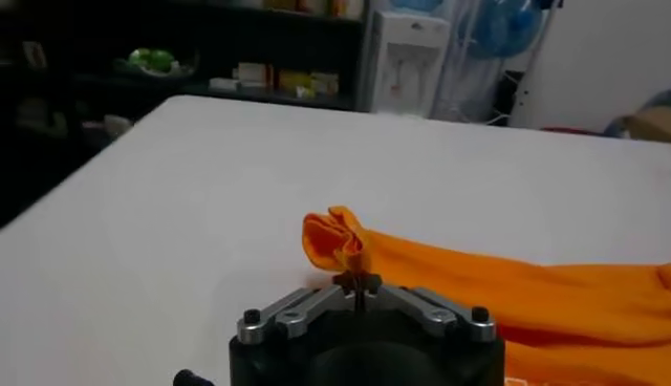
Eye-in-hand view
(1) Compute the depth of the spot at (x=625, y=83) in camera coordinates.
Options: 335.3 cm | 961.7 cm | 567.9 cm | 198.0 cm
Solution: 198.0 cm
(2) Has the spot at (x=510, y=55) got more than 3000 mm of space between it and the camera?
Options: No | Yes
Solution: No
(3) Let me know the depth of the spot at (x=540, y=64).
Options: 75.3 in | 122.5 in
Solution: 75.3 in
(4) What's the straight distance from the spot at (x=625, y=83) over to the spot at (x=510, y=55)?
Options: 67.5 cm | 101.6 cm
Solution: 101.6 cm
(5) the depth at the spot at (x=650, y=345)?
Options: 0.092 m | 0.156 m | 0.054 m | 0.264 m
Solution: 0.264 m
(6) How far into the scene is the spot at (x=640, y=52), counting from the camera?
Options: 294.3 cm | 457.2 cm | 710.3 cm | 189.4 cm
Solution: 189.4 cm
